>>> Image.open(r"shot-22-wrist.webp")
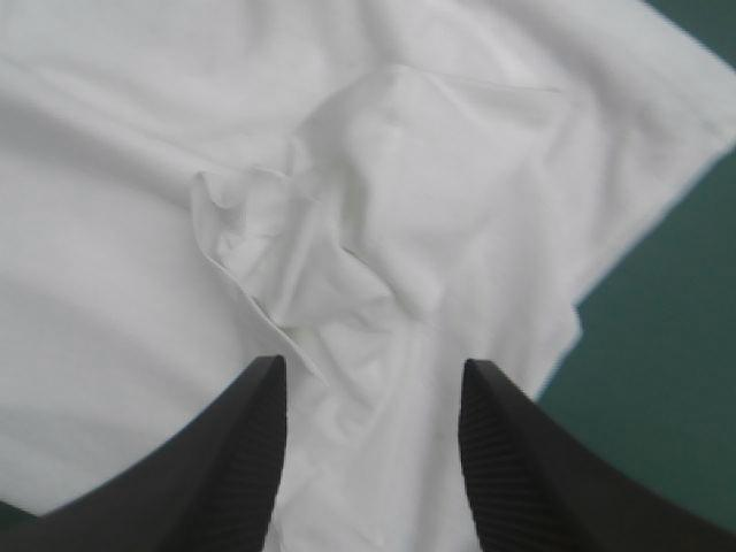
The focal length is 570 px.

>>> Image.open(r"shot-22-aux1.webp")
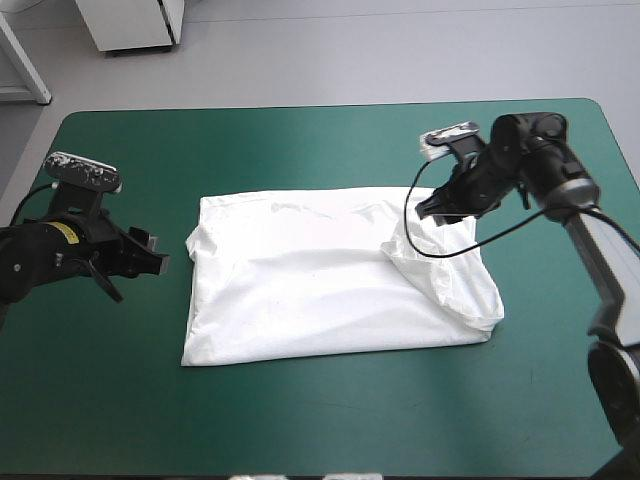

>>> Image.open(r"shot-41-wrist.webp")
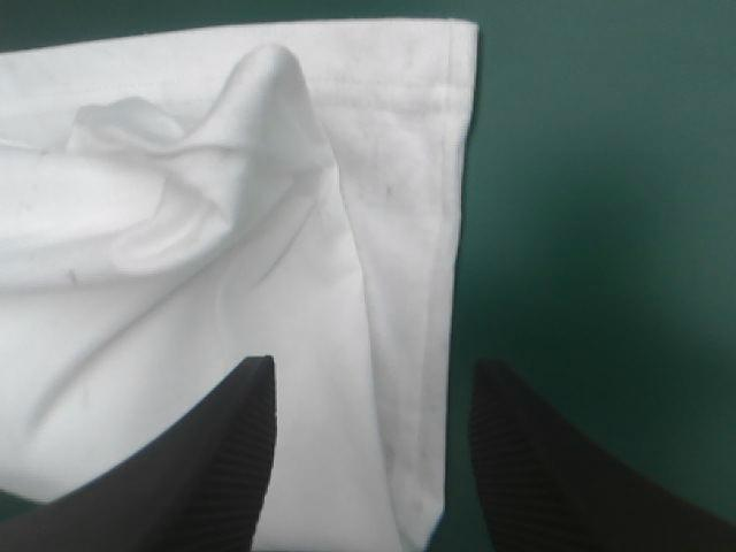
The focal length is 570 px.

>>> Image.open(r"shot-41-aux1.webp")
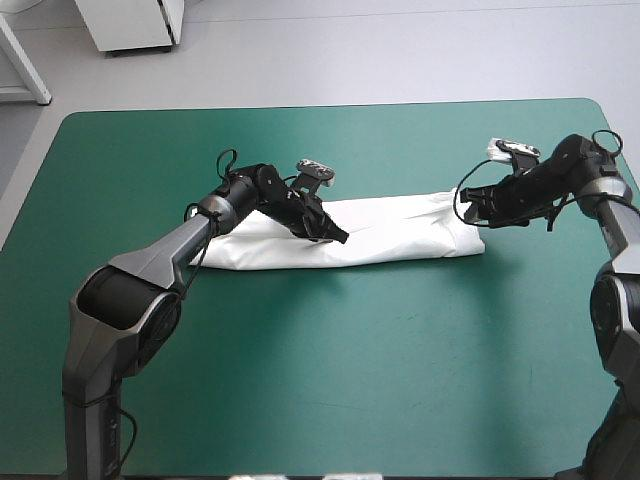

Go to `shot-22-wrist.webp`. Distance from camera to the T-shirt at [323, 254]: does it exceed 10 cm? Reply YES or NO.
YES
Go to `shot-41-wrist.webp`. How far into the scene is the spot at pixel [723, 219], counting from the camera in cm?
13.5
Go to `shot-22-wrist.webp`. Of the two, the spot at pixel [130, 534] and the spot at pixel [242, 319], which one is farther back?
spot at pixel [242, 319]
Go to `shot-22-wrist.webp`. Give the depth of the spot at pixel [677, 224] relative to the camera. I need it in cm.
24.4
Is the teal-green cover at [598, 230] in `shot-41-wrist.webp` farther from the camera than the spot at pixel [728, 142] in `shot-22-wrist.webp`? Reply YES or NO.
NO
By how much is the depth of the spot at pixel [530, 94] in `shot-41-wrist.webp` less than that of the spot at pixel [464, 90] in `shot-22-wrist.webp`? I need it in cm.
9.5
